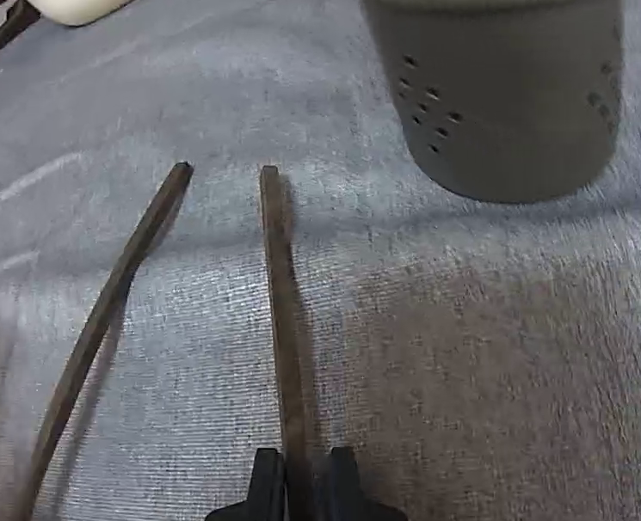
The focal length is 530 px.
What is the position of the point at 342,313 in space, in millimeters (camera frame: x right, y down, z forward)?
(6, 15, 152)

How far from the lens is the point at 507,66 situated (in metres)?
0.12

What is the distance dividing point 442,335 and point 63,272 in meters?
0.16

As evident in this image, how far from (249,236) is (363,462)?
0.09 m

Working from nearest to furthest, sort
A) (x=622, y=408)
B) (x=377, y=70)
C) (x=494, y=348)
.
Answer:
(x=622, y=408)
(x=494, y=348)
(x=377, y=70)

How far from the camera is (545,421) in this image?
0.12 metres

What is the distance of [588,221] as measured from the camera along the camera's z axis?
0.458 ft

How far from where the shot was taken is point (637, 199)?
0.452ft

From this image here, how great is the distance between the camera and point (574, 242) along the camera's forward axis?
137mm

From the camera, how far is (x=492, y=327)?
0.13 meters

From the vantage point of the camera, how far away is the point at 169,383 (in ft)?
0.52

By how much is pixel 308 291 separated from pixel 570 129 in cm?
9.1

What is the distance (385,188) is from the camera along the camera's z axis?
175 millimetres

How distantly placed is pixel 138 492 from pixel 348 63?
190mm

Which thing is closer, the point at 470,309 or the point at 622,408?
the point at 622,408

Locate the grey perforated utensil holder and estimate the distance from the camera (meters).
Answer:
[505,61], 0.115 meters

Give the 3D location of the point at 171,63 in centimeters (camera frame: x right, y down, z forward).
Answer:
(-8.6, -11.8, 28.9)

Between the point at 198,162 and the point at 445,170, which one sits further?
the point at 198,162
